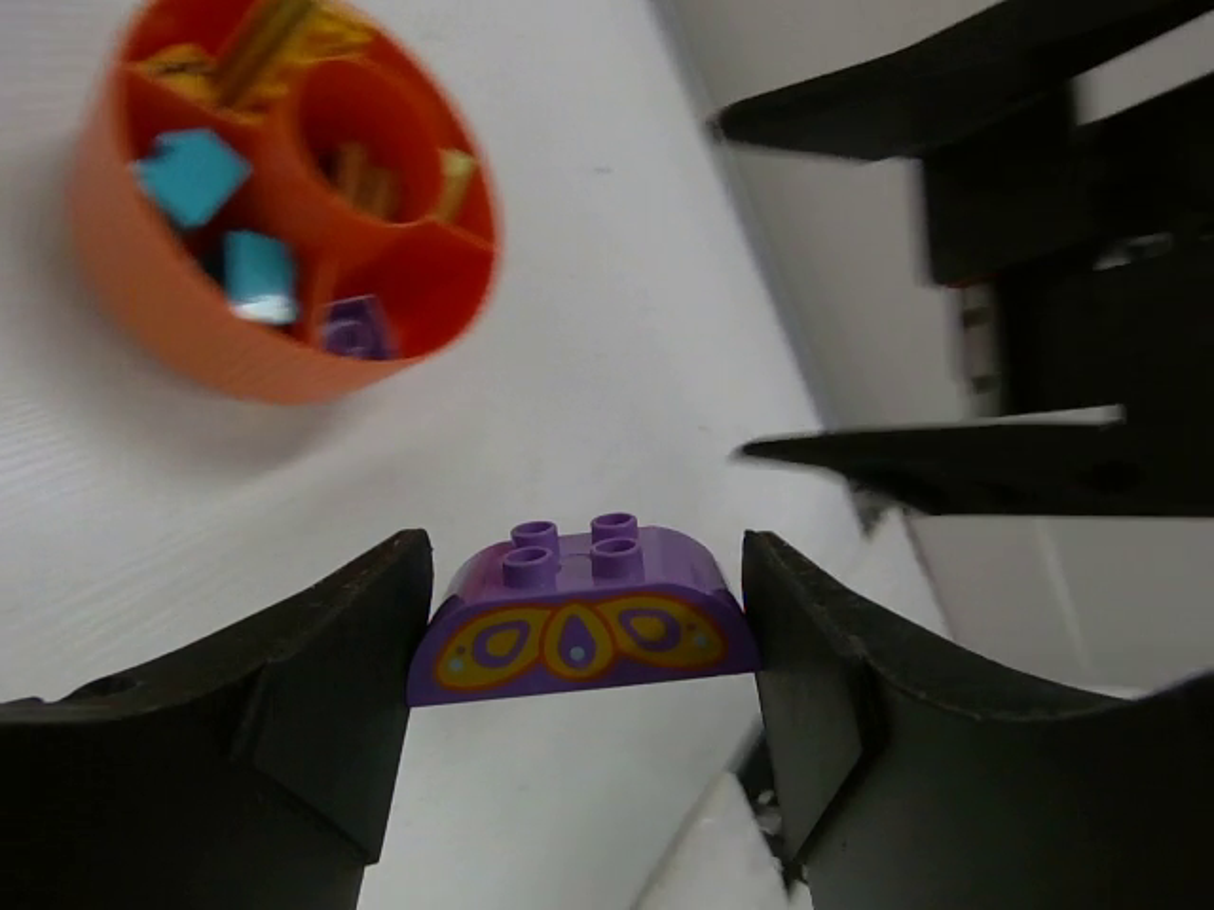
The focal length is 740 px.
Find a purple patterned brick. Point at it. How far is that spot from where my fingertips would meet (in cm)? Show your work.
Where the fingertips would meet: at (583, 546), depth ≈ 14.9 cm
Purple patterned brick: at (617, 605), depth ≈ 12.4 cm
Forward = object depth - fingertip depth = 12.4 - 14.9 = -2.5 cm
Right of the fingertips ≈ 0.7 cm
Down from the fingertips ≈ 0.7 cm
Straight-line distance = sqrt(forward^2 + right^2 + down^2) = sqrt((-2.5)^2 + 0.7^2 + 0.7^2) = 2.7 cm
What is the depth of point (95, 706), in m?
0.065
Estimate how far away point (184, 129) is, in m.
0.246
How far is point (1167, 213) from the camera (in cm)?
18.0
